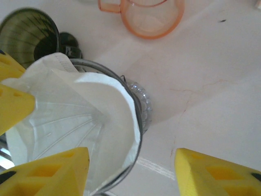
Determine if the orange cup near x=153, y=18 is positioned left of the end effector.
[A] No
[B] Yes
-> A
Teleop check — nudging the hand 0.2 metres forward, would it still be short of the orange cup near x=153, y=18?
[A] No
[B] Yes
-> B
